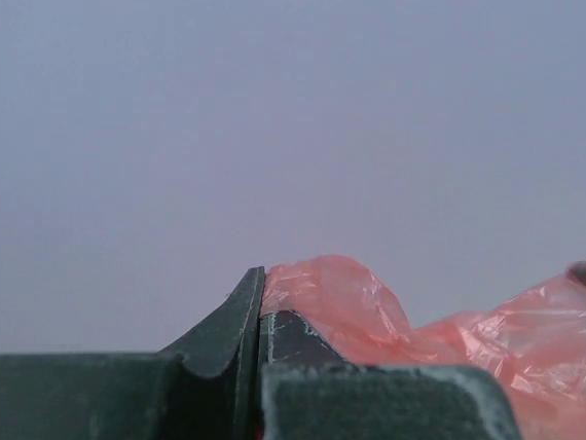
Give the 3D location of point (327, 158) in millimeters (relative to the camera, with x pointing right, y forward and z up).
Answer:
(34, 399, 61)

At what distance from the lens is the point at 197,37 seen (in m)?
0.34

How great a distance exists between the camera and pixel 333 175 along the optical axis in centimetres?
40.7

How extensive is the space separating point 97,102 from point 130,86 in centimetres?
3.0

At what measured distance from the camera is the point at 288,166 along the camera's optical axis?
391mm

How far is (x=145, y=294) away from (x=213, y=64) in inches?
9.13

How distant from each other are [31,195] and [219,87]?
0.619ft

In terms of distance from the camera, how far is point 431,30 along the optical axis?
368 mm

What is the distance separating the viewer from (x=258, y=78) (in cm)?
35.5

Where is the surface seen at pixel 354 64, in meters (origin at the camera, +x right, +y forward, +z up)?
(0.056, 0.367, 0.143)

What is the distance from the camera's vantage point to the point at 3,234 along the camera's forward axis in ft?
1.14

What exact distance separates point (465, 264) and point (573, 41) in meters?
0.26

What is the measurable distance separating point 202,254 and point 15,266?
16.7 centimetres

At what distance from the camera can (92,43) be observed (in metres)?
0.32

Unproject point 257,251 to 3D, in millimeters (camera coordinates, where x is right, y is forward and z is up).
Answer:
(-37, 416, -32)

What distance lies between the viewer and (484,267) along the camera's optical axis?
48.7 cm

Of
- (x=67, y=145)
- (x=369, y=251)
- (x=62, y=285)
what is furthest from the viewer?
(x=369, y=251)

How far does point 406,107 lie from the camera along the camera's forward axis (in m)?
0.40

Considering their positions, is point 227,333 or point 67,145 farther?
point 67,145

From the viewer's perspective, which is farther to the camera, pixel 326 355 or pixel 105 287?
pixel 105 287

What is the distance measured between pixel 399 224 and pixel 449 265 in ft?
0.29

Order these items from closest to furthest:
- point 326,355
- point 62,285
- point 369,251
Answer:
point 326,355, point 62,285, point 369,251
